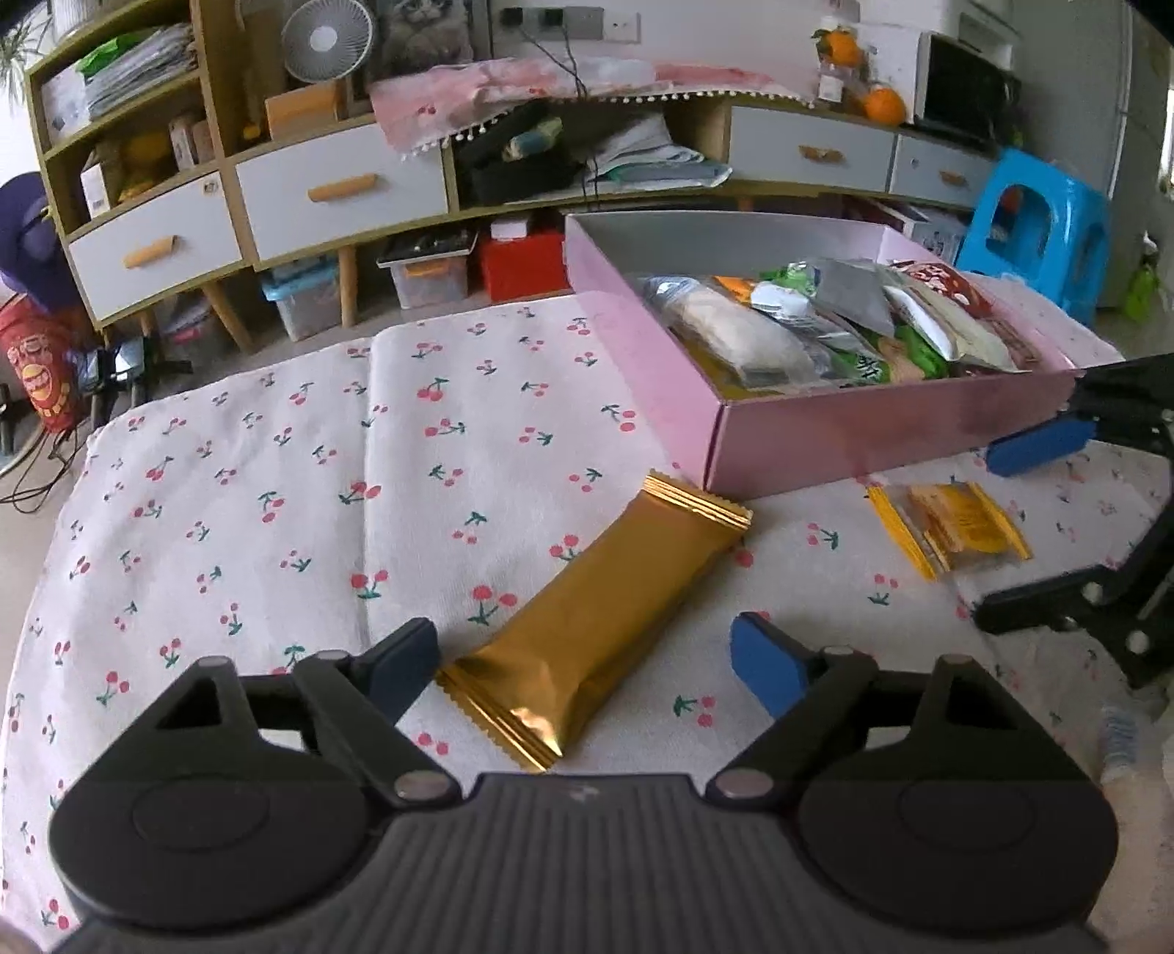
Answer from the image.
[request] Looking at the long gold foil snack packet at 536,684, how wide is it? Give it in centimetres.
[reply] 3.4 centimetres
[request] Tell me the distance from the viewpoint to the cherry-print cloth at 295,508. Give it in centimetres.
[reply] 19.4 centimetres
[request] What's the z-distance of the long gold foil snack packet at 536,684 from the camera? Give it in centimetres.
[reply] 13.7 centimetres
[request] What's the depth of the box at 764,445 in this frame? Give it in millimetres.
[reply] 171 millimetres
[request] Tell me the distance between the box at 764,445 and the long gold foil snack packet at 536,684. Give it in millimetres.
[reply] 103 millimetres
